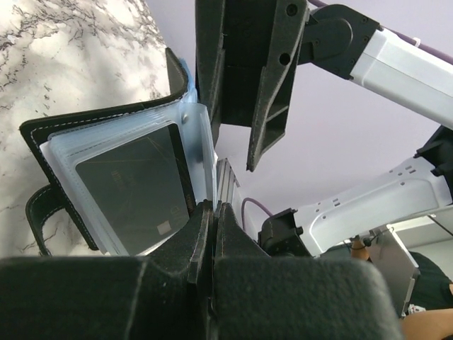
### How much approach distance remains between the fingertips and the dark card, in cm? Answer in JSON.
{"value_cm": 1.9}

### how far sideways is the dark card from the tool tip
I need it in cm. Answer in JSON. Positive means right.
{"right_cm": -4.6}

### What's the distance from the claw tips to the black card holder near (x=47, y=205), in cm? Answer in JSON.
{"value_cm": 11.9}

